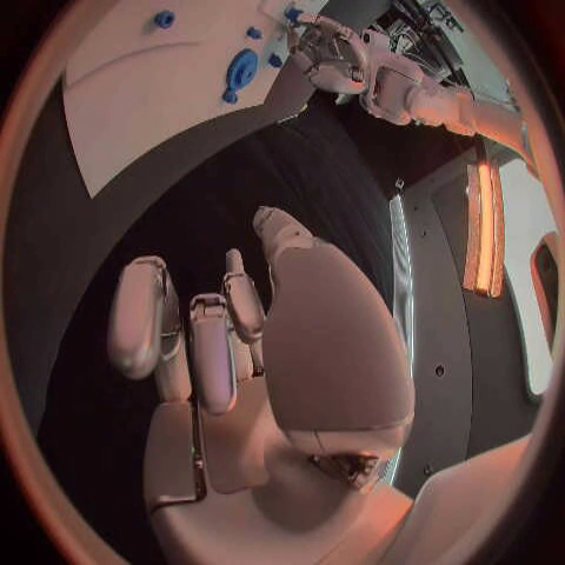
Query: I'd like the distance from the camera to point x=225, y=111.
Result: Around 0.222m
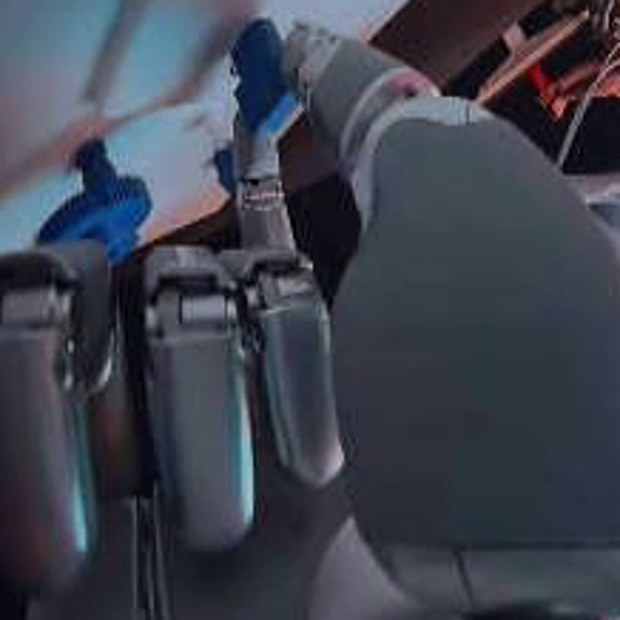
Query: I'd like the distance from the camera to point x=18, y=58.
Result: Around 0.071m
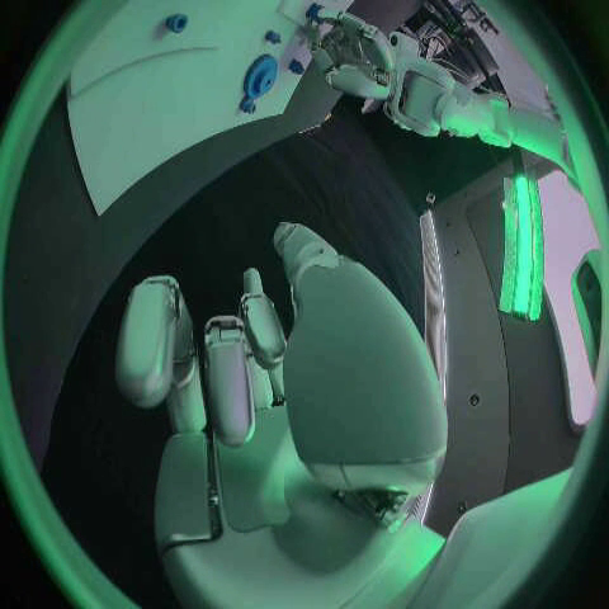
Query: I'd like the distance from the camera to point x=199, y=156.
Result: Around 0.205m
